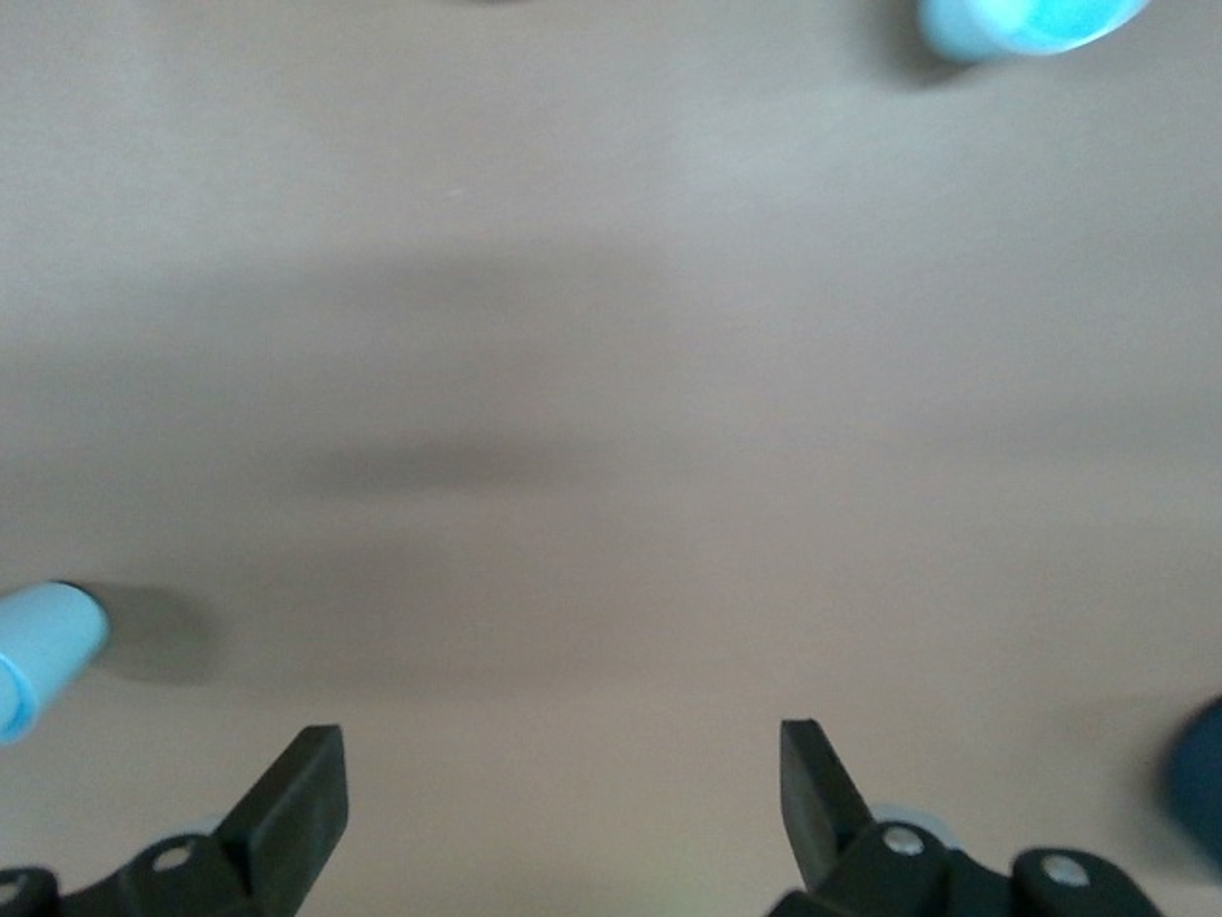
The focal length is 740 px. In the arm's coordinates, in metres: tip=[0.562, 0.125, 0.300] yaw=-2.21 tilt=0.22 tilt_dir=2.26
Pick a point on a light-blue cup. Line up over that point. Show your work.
Light-blue cup: at (965, 29)
Spot straight below the gripper: (618, 400)
Gap right in the image ≈ 0.162 m
Gap up in the image ≈ 0.188 m
Image right, in the arm's axes = (cos(yaw), sin(yaw)) = (cos(-2.21), sin(-2.21)) = (-0.597, -0.803)
Image up, in the arm's axes = (-sin(yaw), cos(yaw)) = (0.803, -0.597)
Move = gap right · image right + gap up · image up = 0.162 · (-0.597, -0.803) + 0.188 · (0.803, -0.597) = (0.054, -0.242) m
Target = tip + move = (0.562, 0.125) + (0.054, -0.242) = (0.616, -0.117) m
Length of the move = √(0.054² + (-0.242)²) = 0.248 m
Lined up already (within 0.02 m)? 0.248 ≥ 0.02, so no
